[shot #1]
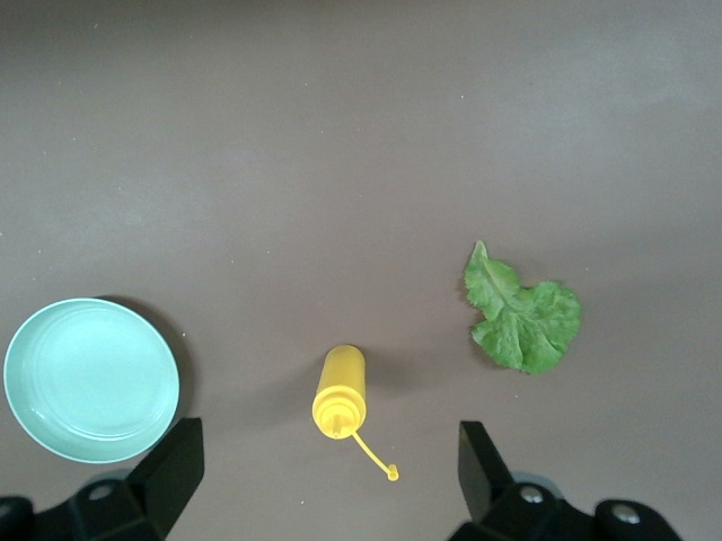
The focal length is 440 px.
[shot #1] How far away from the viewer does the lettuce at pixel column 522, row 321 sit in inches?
20.1 inches or so.
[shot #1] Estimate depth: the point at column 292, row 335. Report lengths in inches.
20.3 inches, roughly.
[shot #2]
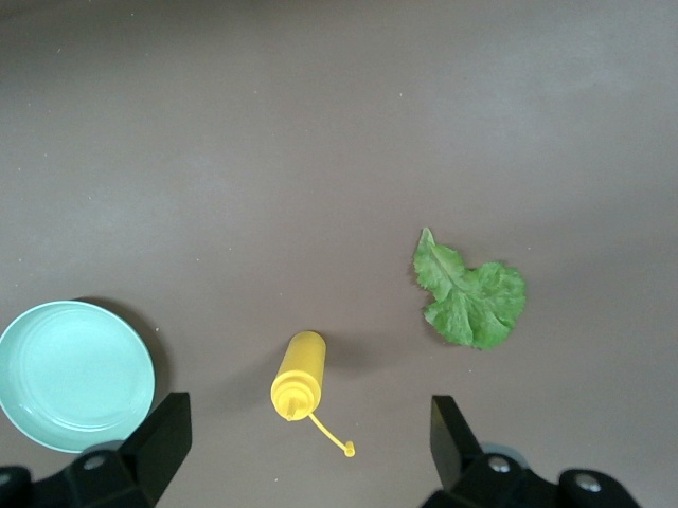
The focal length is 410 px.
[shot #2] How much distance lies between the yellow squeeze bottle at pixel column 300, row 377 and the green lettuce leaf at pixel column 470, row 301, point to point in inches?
roughly 9.5 inches
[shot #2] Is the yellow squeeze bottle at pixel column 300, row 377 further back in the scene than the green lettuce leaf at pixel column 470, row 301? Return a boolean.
false
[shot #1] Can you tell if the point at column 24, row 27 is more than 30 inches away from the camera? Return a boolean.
false
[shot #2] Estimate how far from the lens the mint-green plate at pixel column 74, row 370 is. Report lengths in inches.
Close to 20.5 inches.
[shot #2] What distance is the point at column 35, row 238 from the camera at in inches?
The camera is 19.9 inches from the point at column 35, row 238.
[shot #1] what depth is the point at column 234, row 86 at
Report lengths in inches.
18.8 inches or so.
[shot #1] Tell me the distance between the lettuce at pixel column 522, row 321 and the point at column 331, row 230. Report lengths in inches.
Around 9.7 inches.
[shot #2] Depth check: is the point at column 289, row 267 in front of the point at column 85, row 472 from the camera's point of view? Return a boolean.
false
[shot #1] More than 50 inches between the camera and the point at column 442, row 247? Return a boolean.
false
